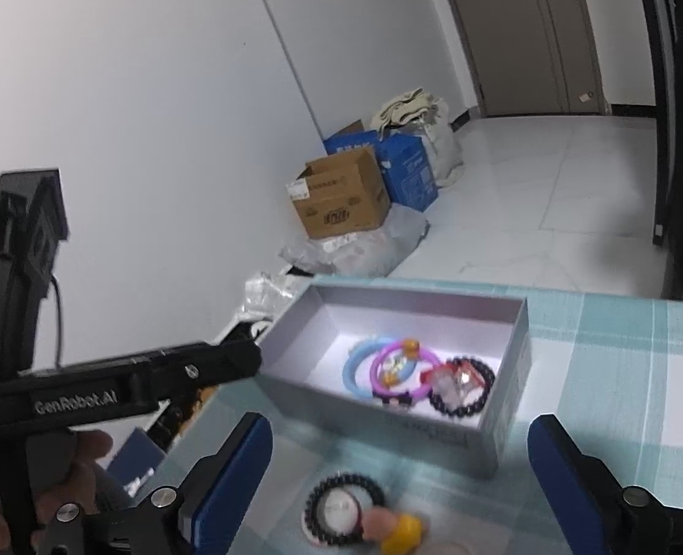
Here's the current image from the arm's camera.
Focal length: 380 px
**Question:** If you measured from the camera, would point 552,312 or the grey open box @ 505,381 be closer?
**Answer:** the grey open box @ 505,381

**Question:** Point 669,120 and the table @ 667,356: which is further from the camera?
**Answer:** point 669,120

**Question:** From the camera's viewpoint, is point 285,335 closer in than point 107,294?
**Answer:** yep

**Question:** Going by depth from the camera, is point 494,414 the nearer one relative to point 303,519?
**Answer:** yep

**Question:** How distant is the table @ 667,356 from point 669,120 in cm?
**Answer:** 80.5 centimetres

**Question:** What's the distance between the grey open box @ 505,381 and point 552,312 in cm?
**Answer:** 12.3 centimetres

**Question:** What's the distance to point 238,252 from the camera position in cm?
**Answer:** 115.3 centimetres

